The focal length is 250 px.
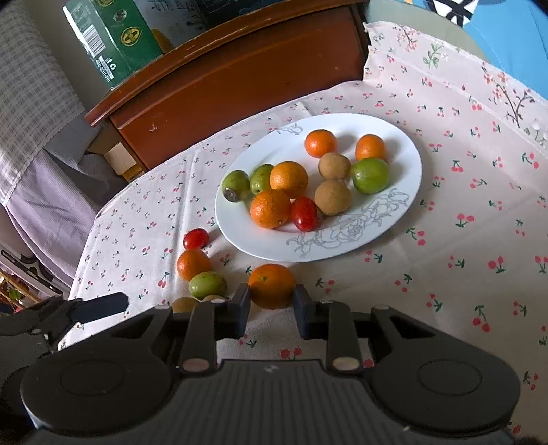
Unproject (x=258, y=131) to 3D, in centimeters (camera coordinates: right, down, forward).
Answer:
(-1.9, -14.4, 35.2)

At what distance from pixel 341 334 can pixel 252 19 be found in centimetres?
37.3

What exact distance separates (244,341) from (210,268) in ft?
0.240

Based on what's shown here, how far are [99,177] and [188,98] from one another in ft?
1.150

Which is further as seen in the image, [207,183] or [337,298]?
[207,183]

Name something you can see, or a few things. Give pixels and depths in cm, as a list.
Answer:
- white plate (408, 192): 17.5 cm
- flower drawing (346, 229): 18.1 cm
- cherry-print tablecloth (445, 240): 15.1 cm

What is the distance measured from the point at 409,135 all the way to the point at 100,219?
511mm

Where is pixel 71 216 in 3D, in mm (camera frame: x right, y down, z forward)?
(-507, -35, 500)

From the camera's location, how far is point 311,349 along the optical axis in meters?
0.146

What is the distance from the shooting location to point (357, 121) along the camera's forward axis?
0.260m

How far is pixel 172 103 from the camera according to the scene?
34.7 centimetres

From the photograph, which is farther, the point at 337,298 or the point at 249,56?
the point at 249,56

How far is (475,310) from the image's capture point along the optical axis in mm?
113

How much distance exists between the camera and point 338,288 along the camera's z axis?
0.165 meters

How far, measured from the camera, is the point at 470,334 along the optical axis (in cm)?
10.6

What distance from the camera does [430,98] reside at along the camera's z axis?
0.230 m

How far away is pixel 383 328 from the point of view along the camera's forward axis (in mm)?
72

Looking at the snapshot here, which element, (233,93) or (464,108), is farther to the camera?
(233,93)
